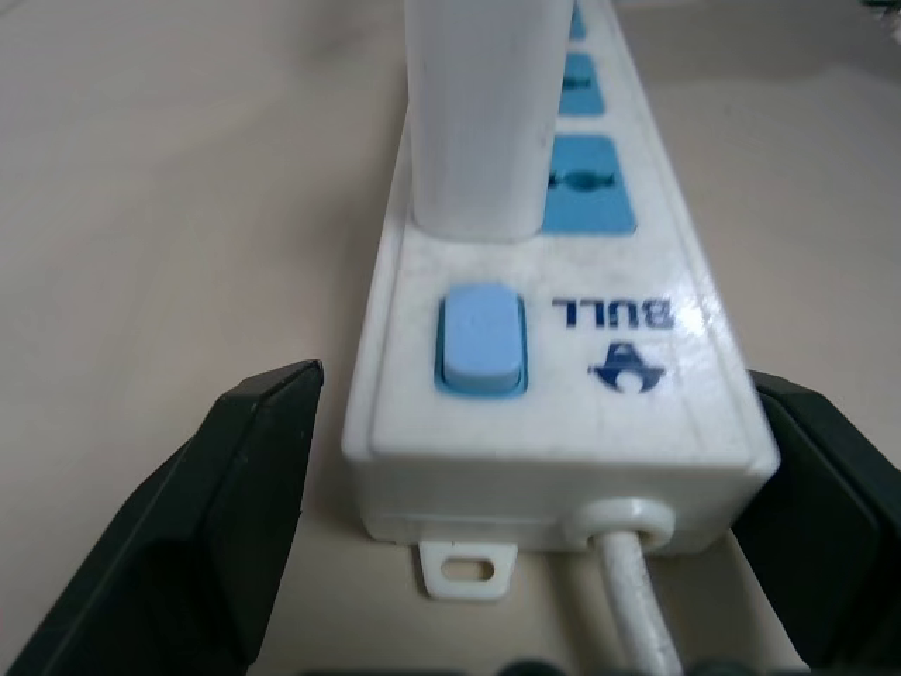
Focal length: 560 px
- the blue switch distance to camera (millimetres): 81
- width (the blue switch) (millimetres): 12
